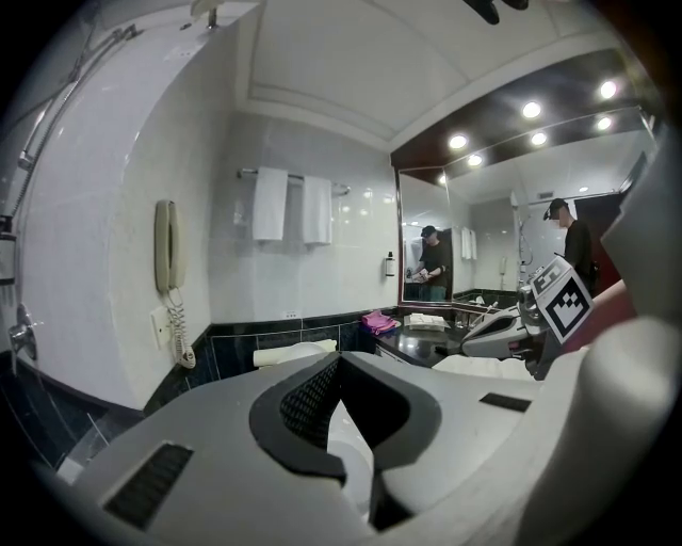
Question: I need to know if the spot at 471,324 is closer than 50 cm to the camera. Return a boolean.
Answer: false

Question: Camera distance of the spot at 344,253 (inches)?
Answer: Close to 37 in.

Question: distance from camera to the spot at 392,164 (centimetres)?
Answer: Looks like 112 cm.

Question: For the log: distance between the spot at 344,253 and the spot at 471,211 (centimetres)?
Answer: Close to 113 cm.

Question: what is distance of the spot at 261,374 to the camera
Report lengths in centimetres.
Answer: The depth is 7 cm.

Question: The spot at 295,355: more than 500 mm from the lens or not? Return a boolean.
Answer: true

